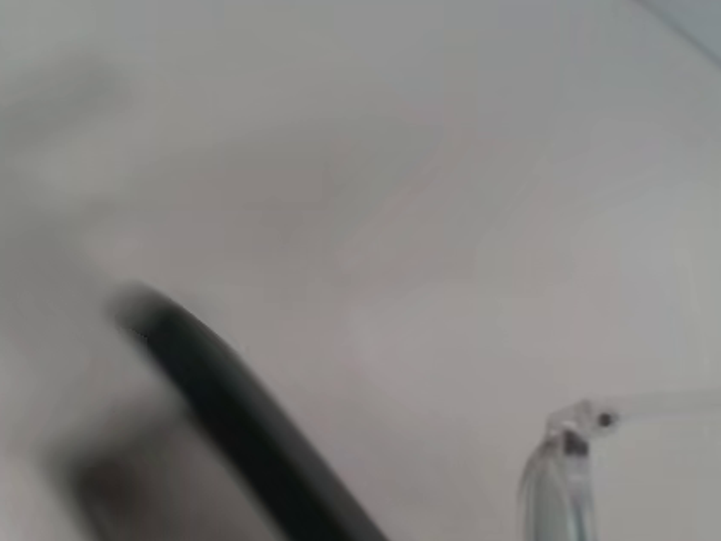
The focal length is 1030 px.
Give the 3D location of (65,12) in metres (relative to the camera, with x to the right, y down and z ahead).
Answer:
(-0.169, -0.148, 0.589)

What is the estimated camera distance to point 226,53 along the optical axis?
57.4 centimetres

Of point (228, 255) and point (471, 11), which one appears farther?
point (471, 11)

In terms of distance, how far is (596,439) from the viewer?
433 millimetres

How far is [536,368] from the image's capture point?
0.45m

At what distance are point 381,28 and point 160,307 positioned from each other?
0.23 meters

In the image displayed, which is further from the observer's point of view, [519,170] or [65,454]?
[519,170]

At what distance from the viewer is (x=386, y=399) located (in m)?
0.44

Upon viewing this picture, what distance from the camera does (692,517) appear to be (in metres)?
0.41

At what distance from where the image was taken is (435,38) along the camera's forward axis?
23.27 inches

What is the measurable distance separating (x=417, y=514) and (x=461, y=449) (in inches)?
1.37

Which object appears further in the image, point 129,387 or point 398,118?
point 398,118

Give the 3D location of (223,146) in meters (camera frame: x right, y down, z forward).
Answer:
(-0.070, -0.064, 0.529)

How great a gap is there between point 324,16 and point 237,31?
2.05 inches

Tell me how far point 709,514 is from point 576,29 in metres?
0.30

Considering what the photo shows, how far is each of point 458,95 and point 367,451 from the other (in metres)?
0.23

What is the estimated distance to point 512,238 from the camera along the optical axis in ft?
1.65

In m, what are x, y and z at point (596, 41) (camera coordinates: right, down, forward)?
(0.136, -0.132, 0.597)

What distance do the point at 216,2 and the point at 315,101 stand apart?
0.333 ft

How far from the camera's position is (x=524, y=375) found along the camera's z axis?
0.45 metres

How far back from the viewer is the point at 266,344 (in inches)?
17.76
